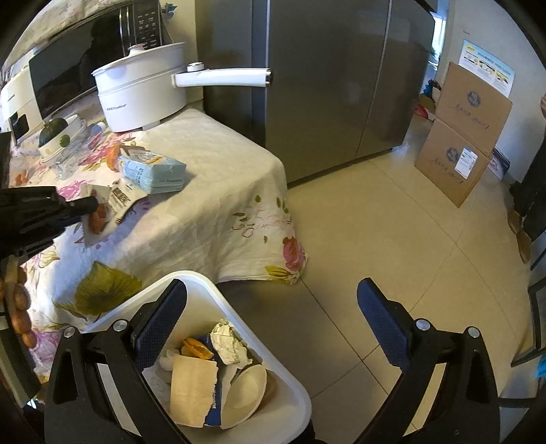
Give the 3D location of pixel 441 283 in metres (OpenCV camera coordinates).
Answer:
(0.523, 0.187, 0.478)

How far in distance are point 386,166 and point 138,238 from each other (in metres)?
0.945

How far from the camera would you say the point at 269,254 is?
0.331 m

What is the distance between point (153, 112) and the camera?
1.130ft

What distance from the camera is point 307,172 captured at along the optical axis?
65.6 centimetres

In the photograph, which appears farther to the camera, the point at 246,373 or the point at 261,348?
the point at 246,373

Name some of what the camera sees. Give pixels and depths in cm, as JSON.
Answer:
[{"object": "bin", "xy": [290, 383], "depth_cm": 15.3}]

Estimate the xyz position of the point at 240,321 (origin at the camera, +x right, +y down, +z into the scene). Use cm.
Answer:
(-3.2, 9.7, 18.9)

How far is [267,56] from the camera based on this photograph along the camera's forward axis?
0.318 m

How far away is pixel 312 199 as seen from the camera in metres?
0.662

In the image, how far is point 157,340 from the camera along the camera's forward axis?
0.069 metres

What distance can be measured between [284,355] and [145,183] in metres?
0.409

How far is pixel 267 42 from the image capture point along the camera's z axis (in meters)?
0.295

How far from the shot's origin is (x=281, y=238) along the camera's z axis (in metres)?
0.319

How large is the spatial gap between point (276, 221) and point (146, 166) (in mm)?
190

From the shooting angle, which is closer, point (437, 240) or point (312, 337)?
point (312, 337)

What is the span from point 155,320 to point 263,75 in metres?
0.388

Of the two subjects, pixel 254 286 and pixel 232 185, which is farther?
pixel 254 286
